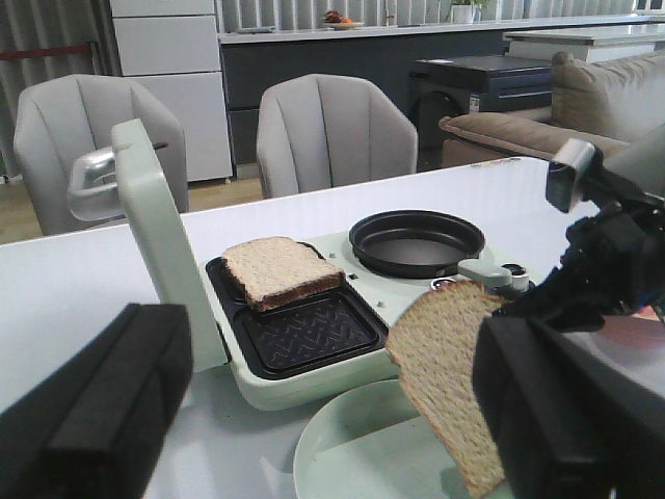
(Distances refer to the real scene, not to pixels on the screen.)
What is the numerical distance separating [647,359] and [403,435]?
0.280 metres

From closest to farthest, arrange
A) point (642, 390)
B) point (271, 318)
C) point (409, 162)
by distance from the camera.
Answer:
point (642, 390), point (271, 318), point (409, 162)

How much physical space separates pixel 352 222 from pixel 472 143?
3.916ft

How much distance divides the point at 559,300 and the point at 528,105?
6.996 ft

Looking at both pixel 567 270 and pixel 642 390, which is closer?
pixel 642 390

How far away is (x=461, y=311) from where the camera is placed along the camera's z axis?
385mm

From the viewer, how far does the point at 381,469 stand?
403 mm

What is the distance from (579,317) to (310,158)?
1.192 meters

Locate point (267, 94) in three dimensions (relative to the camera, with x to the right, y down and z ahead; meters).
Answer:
(-0.188, -0.377, 1.455)

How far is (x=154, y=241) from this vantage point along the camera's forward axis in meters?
0.334

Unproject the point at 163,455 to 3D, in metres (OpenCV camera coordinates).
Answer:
(-0.141, 0.190, 0.427)

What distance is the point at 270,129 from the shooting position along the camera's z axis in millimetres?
1392

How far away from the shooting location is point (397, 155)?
4.877 ft

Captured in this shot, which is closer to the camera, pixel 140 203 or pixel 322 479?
pixel 140 203

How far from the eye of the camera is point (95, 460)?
6.8cm

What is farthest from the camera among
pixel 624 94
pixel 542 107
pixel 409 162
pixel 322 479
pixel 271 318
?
pixel 542 107

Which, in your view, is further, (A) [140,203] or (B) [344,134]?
(B) [344,134]

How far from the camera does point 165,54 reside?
10.088ft

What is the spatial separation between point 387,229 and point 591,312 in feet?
1.179

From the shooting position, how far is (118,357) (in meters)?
0.086

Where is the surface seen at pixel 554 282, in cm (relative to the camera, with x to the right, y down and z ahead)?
(15.1, 3.8, 35.0)

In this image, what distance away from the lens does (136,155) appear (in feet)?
1.261

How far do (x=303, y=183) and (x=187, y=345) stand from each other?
1.396 m
